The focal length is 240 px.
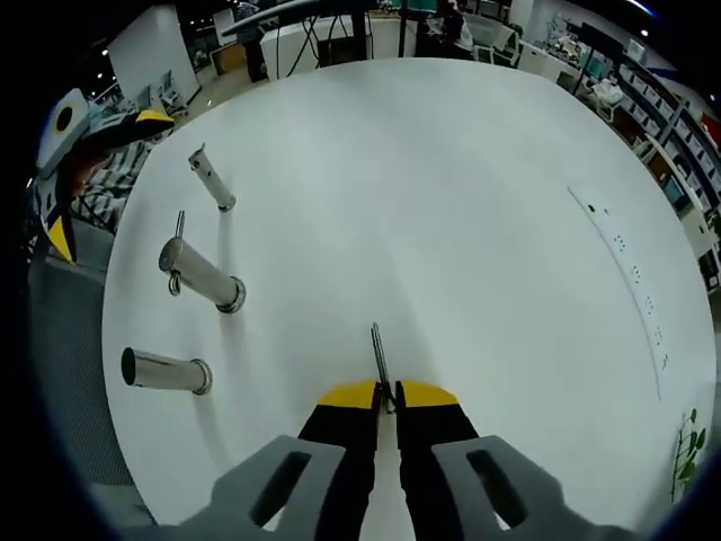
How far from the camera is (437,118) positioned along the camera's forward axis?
232 millimetres

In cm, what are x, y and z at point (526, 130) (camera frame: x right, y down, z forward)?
(21.1, -20.4, 23.7)

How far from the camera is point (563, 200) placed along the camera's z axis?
0.183m

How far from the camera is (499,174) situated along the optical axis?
19.3cm

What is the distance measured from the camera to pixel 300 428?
113 mm

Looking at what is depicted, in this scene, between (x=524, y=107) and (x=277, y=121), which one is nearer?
(x=277, y=121)

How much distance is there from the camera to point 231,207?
0.583 feet

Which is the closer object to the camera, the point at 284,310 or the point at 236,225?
the point at 284,310

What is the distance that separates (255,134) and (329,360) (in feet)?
0.898

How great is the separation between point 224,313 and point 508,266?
204 mm

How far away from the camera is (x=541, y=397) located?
0.376 feet

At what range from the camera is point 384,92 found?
0.865ft

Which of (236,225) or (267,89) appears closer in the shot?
(236,225)

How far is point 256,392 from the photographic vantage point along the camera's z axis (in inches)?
4.77

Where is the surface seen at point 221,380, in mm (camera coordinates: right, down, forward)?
(-102, 69, 123)

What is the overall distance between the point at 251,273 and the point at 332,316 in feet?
0.225

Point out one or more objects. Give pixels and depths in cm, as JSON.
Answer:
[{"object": "loose cotter pin", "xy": [377, 351], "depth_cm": 13.2}]

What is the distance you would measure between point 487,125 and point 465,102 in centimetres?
7.0
